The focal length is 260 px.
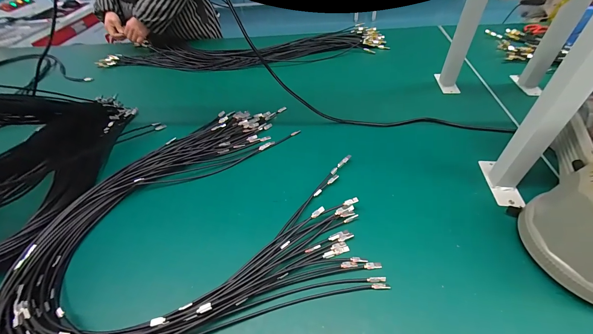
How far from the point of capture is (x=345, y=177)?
0.46 metres

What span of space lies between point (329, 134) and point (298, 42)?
0.45 m

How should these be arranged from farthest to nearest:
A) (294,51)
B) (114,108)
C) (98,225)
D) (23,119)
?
1. (294,51)
2. (114,108)
3. (23,119)
4. (98,225)

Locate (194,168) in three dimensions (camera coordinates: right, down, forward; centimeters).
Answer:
(-20.5, 0.3, 52.6)

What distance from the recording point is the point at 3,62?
1.14m

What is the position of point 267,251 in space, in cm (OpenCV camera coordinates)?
(-4.2, 12.2, 37.8)

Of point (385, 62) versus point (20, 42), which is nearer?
point (385, 62)

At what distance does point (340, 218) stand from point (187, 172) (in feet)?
1.03

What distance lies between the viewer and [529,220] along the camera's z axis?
0.35 m

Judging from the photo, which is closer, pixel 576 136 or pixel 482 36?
pixel 576 136

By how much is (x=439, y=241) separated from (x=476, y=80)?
51.1cm

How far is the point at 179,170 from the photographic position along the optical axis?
20.74 inches

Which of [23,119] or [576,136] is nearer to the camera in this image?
[576,136]

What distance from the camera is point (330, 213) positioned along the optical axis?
0.40 meters

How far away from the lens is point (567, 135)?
0.38 metres

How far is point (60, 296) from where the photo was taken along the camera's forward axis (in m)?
0.36

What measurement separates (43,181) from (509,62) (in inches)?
43.96

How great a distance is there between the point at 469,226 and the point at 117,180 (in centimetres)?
59.5

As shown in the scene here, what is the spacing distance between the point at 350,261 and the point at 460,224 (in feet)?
0.58

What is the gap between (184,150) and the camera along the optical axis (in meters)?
0.54

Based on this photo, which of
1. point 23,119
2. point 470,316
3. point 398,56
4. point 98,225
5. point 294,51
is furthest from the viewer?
point 294,51

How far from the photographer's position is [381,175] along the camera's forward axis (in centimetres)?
46.4

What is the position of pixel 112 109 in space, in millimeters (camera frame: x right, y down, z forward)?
(-457, -142, 650)
